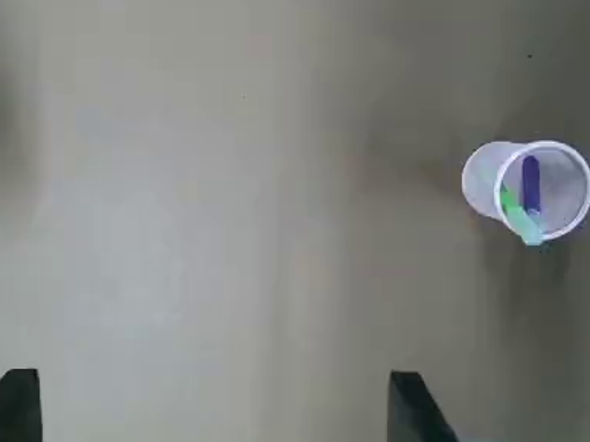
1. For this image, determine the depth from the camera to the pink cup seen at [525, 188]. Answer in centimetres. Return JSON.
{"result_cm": 62.6}
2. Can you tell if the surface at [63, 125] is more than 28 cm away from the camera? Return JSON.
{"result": true}
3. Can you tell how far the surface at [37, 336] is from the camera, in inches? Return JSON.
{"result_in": 25.0}
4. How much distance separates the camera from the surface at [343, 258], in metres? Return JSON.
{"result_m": 0.647}
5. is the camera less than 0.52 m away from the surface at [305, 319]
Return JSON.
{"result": false}
